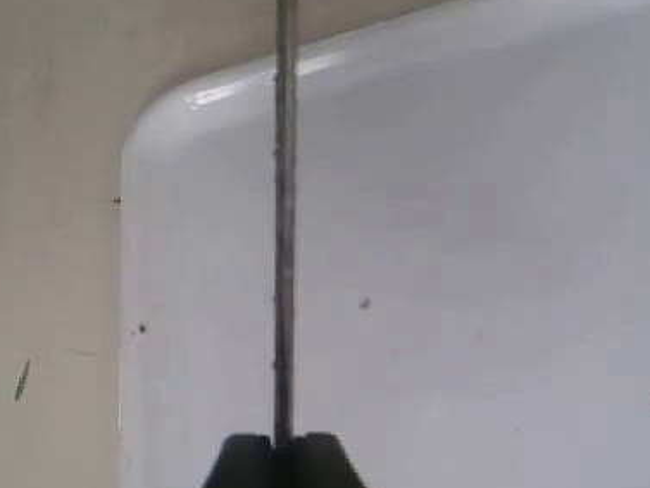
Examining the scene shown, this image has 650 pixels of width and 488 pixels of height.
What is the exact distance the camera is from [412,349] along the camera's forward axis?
245mm

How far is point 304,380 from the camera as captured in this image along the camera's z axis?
249mm

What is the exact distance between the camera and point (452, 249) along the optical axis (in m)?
0.26

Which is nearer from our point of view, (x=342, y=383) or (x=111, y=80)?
(x=342, y=383)

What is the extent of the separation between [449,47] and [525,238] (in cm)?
8.1

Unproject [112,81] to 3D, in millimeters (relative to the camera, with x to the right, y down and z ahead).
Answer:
(-85, -65, 336)

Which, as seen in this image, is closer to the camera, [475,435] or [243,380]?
[475,435]

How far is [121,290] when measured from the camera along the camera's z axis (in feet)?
0.93

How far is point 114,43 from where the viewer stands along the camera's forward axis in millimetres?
347

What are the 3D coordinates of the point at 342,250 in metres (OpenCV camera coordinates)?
(0.005, 0.002, 0.268)

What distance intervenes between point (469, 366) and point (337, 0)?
15.7cm

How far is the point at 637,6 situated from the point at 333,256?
128 mm

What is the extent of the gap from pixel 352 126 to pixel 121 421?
12.4 centimetres

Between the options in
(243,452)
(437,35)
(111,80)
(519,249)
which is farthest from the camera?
(111,80)

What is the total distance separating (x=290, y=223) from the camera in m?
0.28

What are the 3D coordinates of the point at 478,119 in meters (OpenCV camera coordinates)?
(0.049, -0.040, 0.279)

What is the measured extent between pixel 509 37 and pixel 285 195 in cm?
9.2

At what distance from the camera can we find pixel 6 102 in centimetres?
34.7

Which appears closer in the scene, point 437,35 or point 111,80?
point 437,35

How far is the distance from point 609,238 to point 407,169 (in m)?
0.07

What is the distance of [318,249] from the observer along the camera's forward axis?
0.27 meters

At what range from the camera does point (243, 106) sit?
1.015ft

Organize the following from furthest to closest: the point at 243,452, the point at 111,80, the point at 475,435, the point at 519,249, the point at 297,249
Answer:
1. the point at 111,80
2. the point at 297,249
3. the point at 519,249
4. the point at 475,435
5. the point at 243,452
